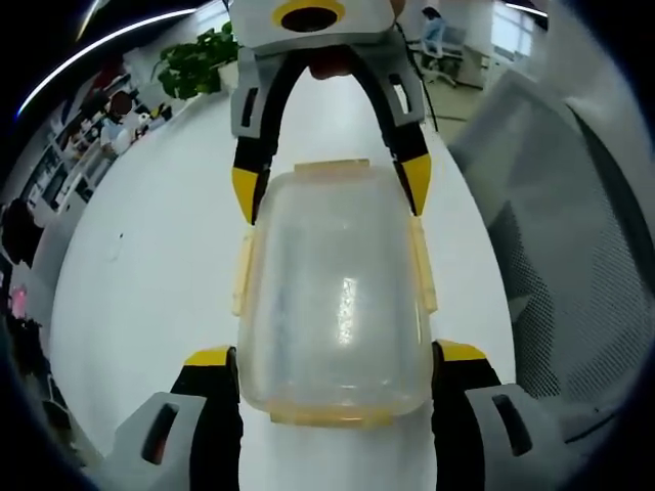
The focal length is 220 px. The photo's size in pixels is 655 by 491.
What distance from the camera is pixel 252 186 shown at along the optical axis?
0.14 meters

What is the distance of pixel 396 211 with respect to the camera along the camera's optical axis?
0.635 ft

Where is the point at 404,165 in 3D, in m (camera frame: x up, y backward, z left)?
(0.054, -0.131, -0.047)

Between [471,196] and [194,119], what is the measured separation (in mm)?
732

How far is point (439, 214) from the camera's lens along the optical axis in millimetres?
224

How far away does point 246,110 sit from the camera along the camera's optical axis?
11.6 centimetres

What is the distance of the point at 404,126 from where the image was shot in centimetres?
11.7

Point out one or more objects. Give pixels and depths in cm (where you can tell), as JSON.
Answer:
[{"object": "white worktop", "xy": [154, 276], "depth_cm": 22.1}, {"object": "potted plant", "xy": [200, 61]}, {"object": "grey mesh chair", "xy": [573, 266]}, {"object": "clear plastic food container", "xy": [333, 307]}]

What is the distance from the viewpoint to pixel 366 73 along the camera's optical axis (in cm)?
9.9

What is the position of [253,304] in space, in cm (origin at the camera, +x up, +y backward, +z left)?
(-4.3, -14.9, 5.9)

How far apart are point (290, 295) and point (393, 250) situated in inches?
3.73

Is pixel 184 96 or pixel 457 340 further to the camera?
pixel 184 96

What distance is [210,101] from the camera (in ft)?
1.81

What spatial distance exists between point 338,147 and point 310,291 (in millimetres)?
221

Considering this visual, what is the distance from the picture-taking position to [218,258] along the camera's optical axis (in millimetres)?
224

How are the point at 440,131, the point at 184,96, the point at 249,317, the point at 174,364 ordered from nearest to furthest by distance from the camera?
the point at 249,317 → the point at 174,364 → the point at 184,96 → the point at 440,131

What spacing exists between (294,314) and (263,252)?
0.06m

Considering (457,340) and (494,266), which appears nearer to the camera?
(457,340)
